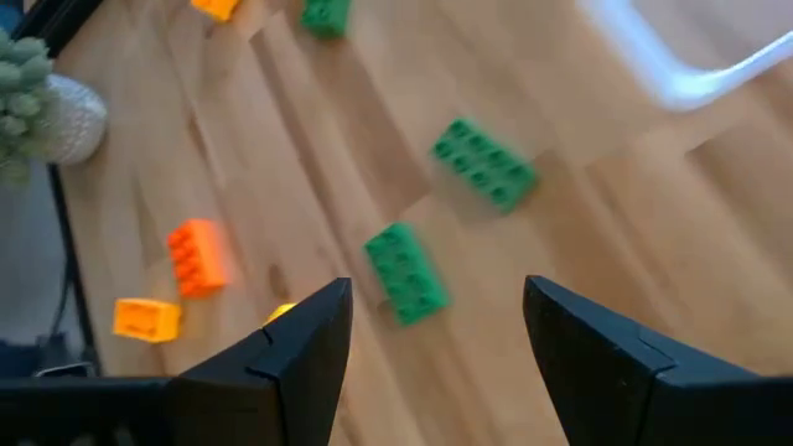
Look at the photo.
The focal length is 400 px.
<question>For the tool to point directly at the yellow-orange block at (146, 317), does it move up or down in the camera picture?</question>
<answer>down</answer>
<question>Along the approach axis only, how far from the fingertips to the green block at (409, 278) in cm?</question>
<answer>roughly 13.5 cm</answer>
<question>Does the direction the gripper faces take it within 3 cm of the green block at (409, 278)? Yes or no?</question>
<answer>no</answer>
<question>How much do the fingers need to go left or right to get in line with the yellow-orange block at (146, 317) in cm?</question>
<answer>24.8 cm left</answer>
<question>How far forward along the gripper's pointing direction does the yellow-orange block at (146, 317) sit relative to the gripper's fingertips in cm?</question>
<answer>roughly 21.7 cm</answer>
